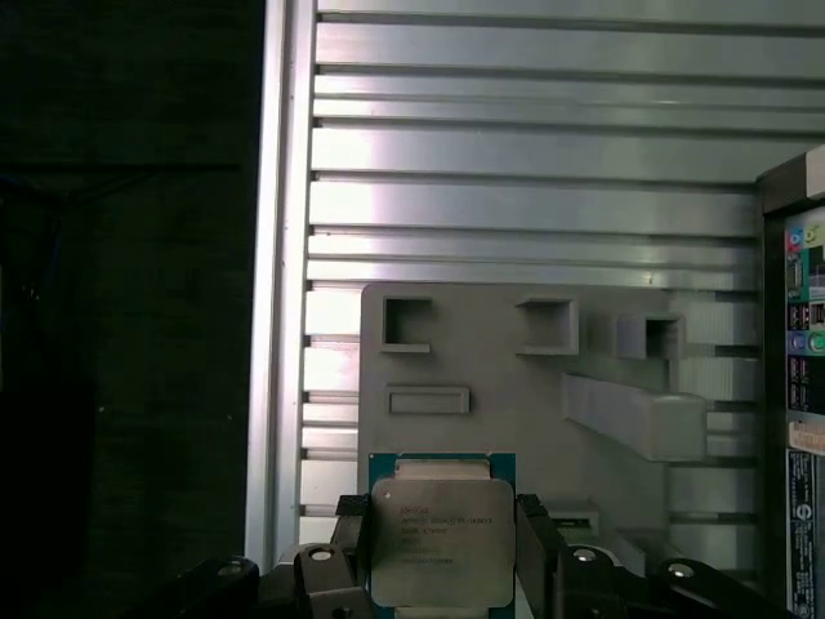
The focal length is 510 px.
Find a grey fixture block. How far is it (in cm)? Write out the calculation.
Location: (663, 426)
Edges: (629, 446), (639, 388)
Size in the image = √((639 - 629)² + (446 - 388)²) = 59 px
Actual size ≈ 2.7 cm
Depth = focal length · actual size / size in the image = 510 · 2.7 / 59 = 23.3 cm
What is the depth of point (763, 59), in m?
0.38
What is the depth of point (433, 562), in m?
0.15
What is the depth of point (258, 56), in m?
1.22
